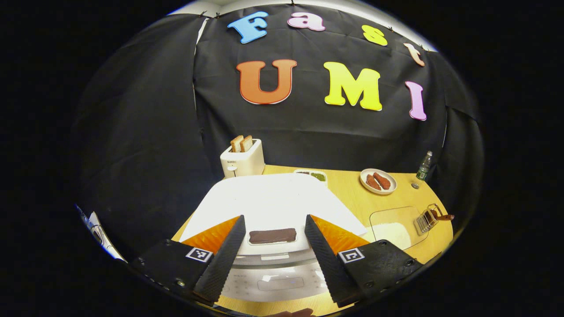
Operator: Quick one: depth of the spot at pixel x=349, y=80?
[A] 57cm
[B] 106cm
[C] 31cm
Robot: [A]
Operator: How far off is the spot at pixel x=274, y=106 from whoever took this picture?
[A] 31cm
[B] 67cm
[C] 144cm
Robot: [B]
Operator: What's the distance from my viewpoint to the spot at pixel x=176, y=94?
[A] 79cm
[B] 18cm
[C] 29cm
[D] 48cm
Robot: [D]
